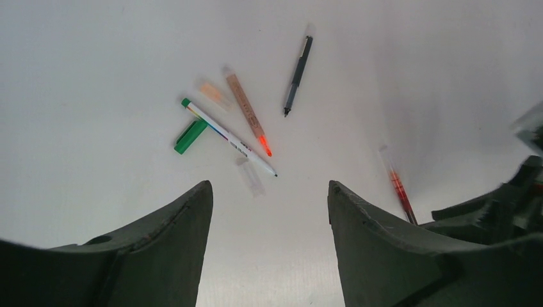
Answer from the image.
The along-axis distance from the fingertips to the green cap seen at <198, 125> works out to 13.5 cm.
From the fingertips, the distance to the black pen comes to 23.7 cm.
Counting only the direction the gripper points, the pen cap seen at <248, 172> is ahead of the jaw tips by 10.4 cm.
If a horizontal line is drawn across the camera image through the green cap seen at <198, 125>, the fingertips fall below it.
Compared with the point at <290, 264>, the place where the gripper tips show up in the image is higher.
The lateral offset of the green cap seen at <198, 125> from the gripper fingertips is 7.9 cm to the left.
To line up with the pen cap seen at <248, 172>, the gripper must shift left.
